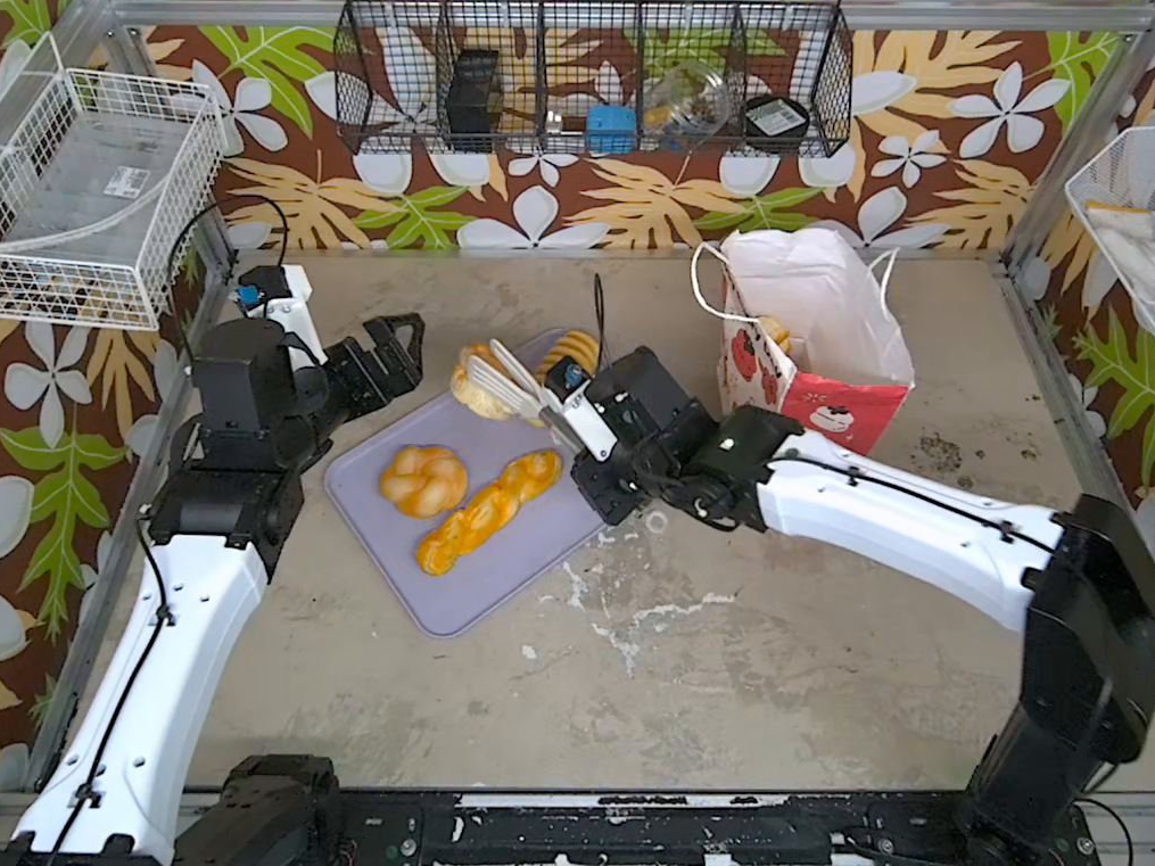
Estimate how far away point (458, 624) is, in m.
0.88
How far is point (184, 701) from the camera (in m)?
0.46
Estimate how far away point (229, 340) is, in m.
0.58
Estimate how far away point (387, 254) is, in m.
1.28
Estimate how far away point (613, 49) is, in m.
0.98
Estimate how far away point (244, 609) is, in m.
0.52
